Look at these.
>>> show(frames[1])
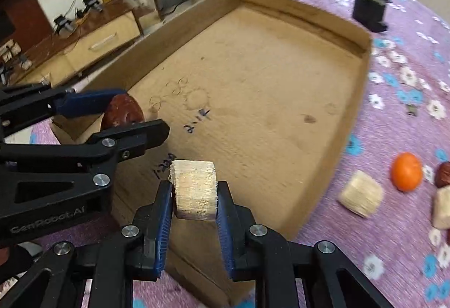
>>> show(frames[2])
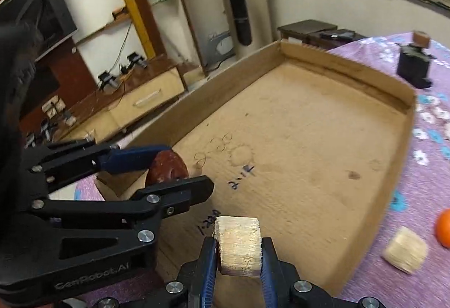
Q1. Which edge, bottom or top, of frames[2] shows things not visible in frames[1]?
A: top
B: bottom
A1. A

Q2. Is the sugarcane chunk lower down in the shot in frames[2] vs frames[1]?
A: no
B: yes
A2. B

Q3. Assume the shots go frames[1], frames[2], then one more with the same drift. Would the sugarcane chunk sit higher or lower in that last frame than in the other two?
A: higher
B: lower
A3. B

